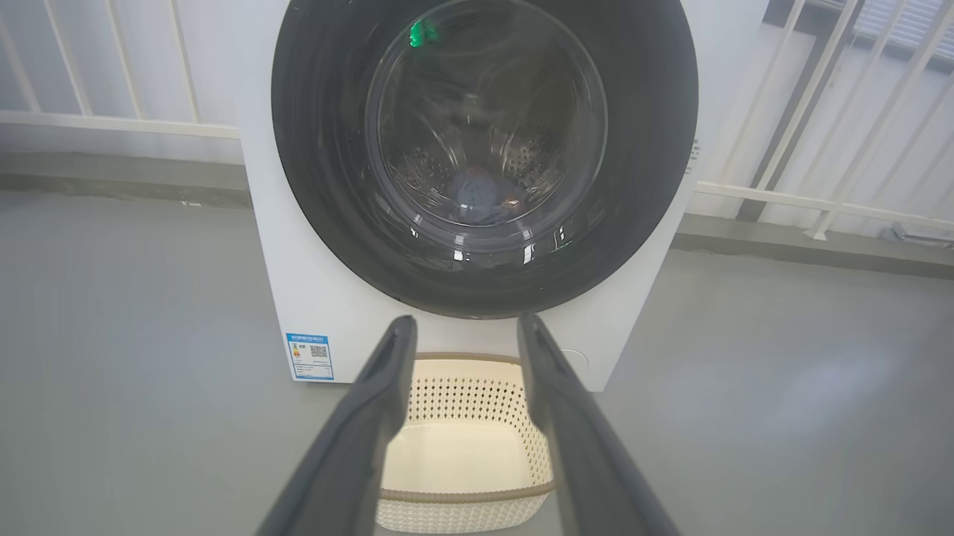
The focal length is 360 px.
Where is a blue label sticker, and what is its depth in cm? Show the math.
Position in the image: (309, 351)
Edge pixels: (291, 359), (330, 353)
Apparent size = √((330 − 291)² + (359 − 353)²) = 39 px
Real size ≈ 6.6 cm
Distance = focal length × real size / apparent size = 360 × 6.6 / 39 = 60.9 cm
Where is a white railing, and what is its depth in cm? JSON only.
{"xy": [137, 123], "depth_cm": 101.1}
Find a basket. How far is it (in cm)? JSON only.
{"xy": [468, 473], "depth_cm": 53.7}
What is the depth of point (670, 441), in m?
0.608
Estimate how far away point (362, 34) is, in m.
0.355
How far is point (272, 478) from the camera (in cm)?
49.2
